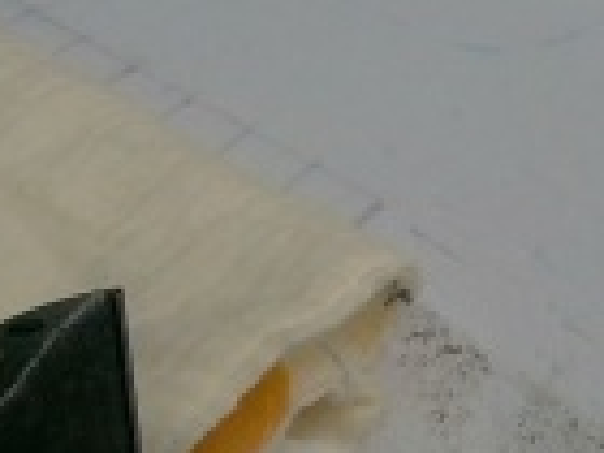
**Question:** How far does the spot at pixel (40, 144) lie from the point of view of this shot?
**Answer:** 19.0 cm

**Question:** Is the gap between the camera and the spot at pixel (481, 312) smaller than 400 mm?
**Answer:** yes

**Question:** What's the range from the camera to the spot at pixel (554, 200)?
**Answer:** 21.0 cm

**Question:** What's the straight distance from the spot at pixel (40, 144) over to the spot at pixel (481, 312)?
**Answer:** 9.2 cm

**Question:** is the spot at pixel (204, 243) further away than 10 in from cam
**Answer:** no

